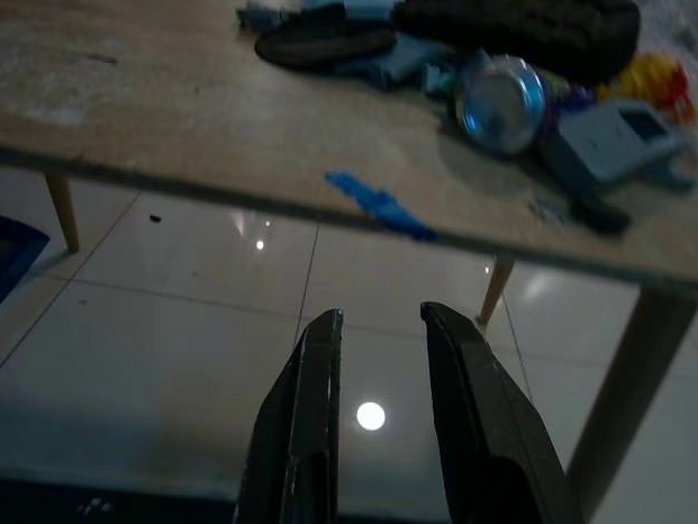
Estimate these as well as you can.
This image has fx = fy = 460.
<question>What's the depth of the round shiny can at pixel (499, 95) in this frame? Give it in inches. Roughly is fine. Spell it out.</question>
<answer>thirteen inches</answer>
<question>Which is farther out, the surface at (647, 355) or the surface at (152, 180)?</question>
<answer>the surface at (647, 355)</answer>
<question>what is distance of the surface at (533, 235) to the camera
Give it in inches. Roughly is fine. Spell it out.</question>
<answer>ten inches</answer>
<question>Check which of the surface at (589, 132) and the surface at (384, 63) is farther from the camera.</question>
<answer>the surface at (384, 63)</answer>
<question>In the actual world, the round shiny can at pixel (499, 95) is how far from the surface at (571, 198)? Give it in inches. Roughly is fine. Spell it out.</question>
<answer>four inches</answer>
<question>Compute the depth of the surface at (387, 192) in camera coordinates. Give it in inches. Roughly is fine. Spell it out.</question>
<answer>ten inches</answer>
